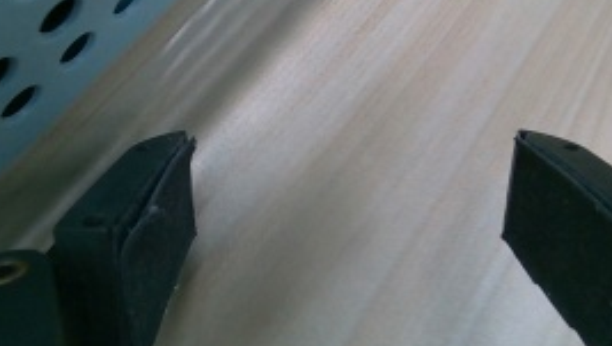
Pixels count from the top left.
Input: If you measured straight from point [33, 244] to point [500, 8] with a ruler, what would you get?
Output: 14.5 centimetres
Input: Camera distance of point [377, 282]?
Output: 12.8 centimetres
Input: Work out how far point [3, 124] is from the camera's viewpoint.
Output: 9.6 centimetres
